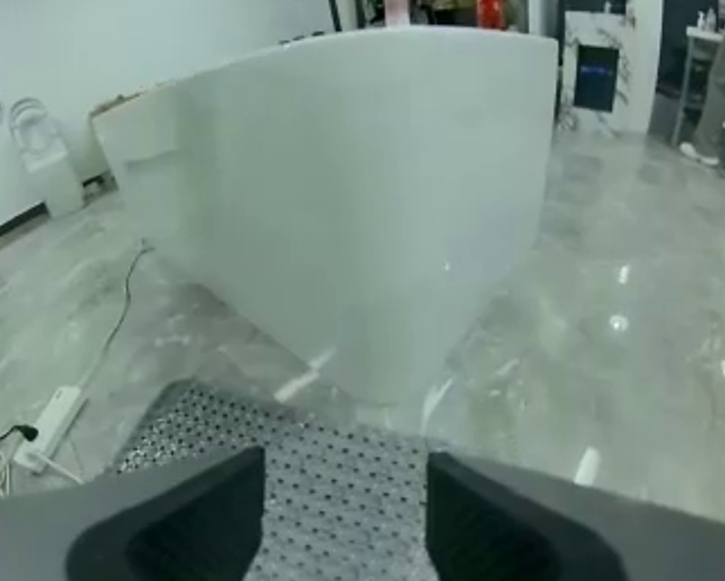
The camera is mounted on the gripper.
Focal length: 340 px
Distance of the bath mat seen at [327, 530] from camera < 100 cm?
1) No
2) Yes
2
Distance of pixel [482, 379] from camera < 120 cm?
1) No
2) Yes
2
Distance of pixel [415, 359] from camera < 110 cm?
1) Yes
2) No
1
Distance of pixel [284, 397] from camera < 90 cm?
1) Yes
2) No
1
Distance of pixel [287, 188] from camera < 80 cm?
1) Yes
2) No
1
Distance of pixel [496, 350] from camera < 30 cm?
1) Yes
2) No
2
